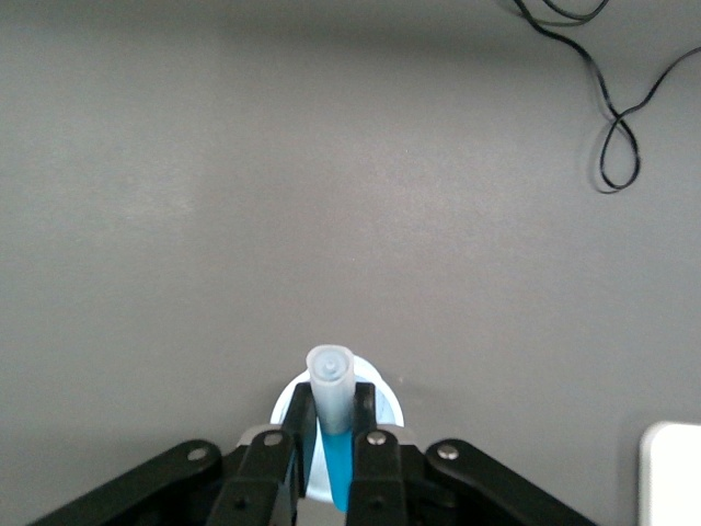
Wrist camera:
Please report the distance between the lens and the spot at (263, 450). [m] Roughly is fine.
0.11 metres
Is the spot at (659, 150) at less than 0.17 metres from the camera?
no
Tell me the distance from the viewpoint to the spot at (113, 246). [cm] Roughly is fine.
38 centimetres
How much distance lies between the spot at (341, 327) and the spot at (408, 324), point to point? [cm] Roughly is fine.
6 centimetres
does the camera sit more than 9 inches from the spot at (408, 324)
yes
